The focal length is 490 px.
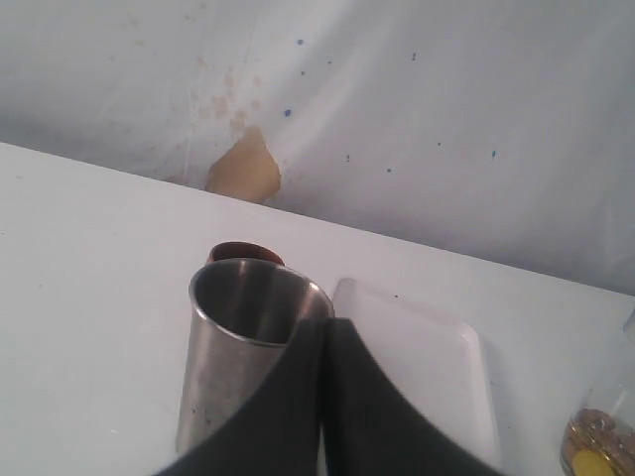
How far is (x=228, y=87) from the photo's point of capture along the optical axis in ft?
2.434

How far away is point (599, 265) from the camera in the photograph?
0.916m

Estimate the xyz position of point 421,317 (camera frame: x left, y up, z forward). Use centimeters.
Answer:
(-12.2, -11.8, 56.6)

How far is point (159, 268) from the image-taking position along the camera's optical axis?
20.46 inches

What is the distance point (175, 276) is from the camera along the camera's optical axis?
51.5 cm

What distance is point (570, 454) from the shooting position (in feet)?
1.298

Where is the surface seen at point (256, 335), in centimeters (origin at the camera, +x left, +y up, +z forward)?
(4.2, -8.4, 34.2)

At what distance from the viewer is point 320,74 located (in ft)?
2.435

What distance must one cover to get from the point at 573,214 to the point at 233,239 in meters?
0.610

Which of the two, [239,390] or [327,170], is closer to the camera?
[239,390]

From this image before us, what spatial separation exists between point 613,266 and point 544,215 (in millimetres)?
187

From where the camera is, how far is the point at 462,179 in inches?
32.51

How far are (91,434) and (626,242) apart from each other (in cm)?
92.0

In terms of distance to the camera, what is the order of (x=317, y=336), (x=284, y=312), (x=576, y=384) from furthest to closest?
1. (x=576, y=384)
2. (x=284, y=312)
3. (x=317, y=336)

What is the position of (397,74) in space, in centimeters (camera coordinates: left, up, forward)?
(-12.5, 21.6, 74.8)

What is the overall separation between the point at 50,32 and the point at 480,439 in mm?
732

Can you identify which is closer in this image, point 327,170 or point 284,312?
point 284,312

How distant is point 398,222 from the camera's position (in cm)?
85.1

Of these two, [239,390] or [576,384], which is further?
[576,384]

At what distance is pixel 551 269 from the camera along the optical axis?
91.1 centimetres

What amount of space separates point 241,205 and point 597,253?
656mm

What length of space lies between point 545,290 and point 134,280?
60.4 cm

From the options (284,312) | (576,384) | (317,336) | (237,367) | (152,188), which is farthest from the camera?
(152,188)
